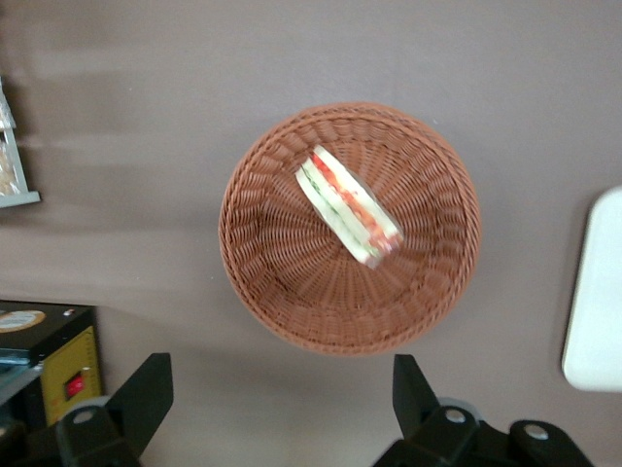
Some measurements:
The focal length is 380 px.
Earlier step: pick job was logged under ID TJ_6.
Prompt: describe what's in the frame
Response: A top-down view of a round brown woven basket holding a wrapped sandwich on a grey surface, with black gripper fingers at the bottom, a black and yellow device at lower left, part of a pale holder with clear-wrapped items at the left edge and part of a white object at right.

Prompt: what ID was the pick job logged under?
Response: TJ_6

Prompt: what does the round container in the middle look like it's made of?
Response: It looks like woven wicker or rattan, or a plastic imitation of it.

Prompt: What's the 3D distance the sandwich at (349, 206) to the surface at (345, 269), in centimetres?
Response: 12.7 cm

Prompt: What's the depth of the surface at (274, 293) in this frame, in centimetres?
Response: 48.1 cm

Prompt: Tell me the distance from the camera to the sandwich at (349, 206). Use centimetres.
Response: 37.3 cm

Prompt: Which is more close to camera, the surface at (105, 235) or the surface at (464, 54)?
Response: the surface at (464, 54)

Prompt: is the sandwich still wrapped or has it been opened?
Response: It looks still wrapped in clear plastic.

